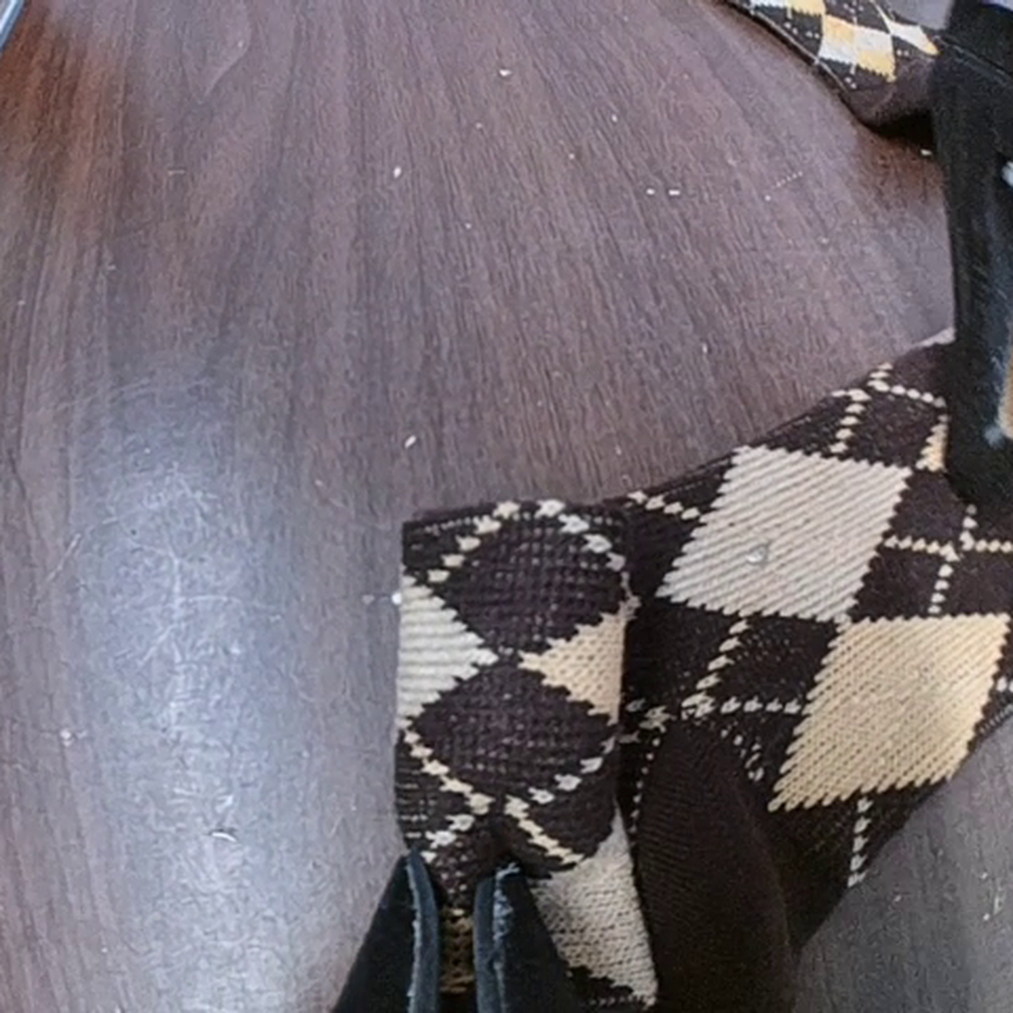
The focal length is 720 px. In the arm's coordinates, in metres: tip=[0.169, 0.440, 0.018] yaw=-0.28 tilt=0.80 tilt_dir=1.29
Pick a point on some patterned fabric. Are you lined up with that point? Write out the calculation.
Patterned fabric: pixel (870, 51)
Going straight down, the gripper lands at: (459, 885)
Error right in the picture ~ 0.134 m
Error up in the picture ~ 0.208 m
Picture right, in the arm's axes = (cos(yaw), sin(yaw)) = (cos(-0.28), sin(-0.28)) = (0.961, -0.276)
Picture up, in the arm's axes = (-sin(yaw), cos(yaw)) = (0.276, 0.961)
Move = error right * picture right + error up * picture up = 0.134 * (0.961, -0.276) + 0.208 * (0.276, 0.961) = (0.186, 0.163) m
Target = tip + move = (0.169, 0.440) + (0.186, 0.163) = (0.355, 0.603) m
Distance to move = sqrt(0.186**2 + 0.163**2) = 0.247 m
Lined up (within 0.02 m)? 0.247 >= 0.02, so no
